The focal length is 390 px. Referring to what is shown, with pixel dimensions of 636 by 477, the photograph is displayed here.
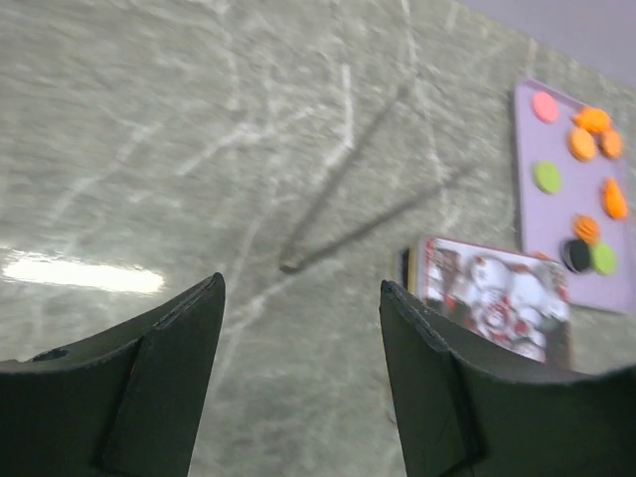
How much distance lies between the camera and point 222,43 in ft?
1.231

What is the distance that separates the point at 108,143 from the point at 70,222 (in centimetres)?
7.1

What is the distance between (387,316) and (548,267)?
0.325m

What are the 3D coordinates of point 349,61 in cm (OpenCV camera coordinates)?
(3.7, -20.1, 43.3)

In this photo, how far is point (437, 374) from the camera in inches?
3.15

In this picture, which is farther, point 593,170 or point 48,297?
point 593,170

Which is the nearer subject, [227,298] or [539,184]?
[227,298]

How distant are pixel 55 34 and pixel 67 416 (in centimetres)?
37.1

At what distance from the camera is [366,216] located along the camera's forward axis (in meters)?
0.397

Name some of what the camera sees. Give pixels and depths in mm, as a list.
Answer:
- lilac tray (556, 214): 512 mm

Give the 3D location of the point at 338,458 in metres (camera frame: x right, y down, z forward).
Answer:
(0.019, 0.188, 0.334)

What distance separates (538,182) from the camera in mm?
506

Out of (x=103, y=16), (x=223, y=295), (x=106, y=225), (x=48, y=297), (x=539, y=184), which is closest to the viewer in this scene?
(x=223, y=295)

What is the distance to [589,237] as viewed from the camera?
20.25 inches

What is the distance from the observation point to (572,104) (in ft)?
1.907

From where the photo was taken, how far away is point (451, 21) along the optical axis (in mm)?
518

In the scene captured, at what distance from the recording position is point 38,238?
0.924 feet

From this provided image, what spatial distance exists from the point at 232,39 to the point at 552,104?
456 millimetres
